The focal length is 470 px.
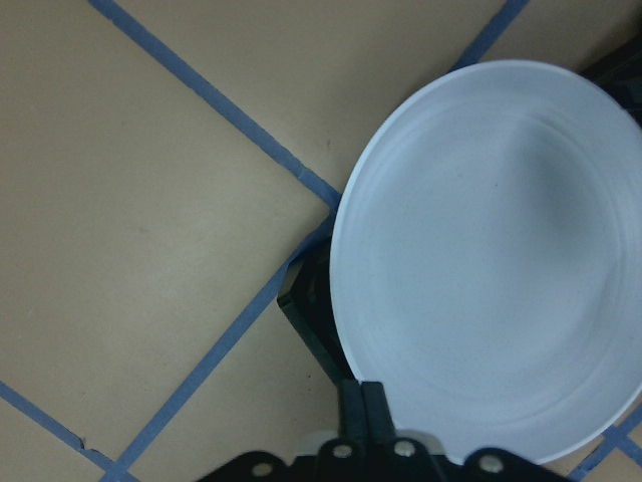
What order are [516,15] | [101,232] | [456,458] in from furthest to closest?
[101,232]
[516,15]
[456,458]

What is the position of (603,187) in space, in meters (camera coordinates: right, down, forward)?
(0.146, -0.029, 0.243)

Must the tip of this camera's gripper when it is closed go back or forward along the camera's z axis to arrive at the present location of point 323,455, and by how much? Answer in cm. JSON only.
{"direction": "back", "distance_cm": 4.9}

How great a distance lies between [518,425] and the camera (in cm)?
24.0

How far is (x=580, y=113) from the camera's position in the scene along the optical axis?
0.227 metres

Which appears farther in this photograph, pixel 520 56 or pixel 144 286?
pixel 144 286

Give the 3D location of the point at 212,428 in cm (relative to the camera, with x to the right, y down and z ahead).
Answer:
(-7.3, 12.2, 30.6)

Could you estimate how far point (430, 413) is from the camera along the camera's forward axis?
241mm

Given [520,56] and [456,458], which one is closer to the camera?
[456,458]

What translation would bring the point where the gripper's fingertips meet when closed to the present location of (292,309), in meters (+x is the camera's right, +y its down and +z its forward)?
(-0.027, -0.025, 0.063)

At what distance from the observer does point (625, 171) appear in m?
0.234

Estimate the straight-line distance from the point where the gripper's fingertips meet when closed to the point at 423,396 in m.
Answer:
0.097

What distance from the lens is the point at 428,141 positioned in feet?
0.757

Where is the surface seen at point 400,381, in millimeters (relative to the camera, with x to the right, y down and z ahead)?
(40, 72, 242)

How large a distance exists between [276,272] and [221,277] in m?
0.034

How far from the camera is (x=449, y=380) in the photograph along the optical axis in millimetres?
255

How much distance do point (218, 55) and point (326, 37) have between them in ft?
0.202

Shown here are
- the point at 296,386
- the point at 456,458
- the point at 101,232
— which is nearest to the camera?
the point at 456,458

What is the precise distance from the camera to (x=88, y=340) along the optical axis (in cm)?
29.3

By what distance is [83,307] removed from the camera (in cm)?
28.9

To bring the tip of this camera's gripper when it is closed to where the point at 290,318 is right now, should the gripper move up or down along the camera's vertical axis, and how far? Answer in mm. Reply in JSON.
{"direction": "up", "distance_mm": 21}

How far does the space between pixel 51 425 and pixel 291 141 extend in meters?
0.242

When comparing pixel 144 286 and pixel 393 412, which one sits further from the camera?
pixel 144 286

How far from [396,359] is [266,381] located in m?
0.096

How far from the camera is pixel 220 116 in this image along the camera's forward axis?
10.53 inches

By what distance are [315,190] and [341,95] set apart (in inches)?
2.19

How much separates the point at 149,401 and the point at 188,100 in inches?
7.49
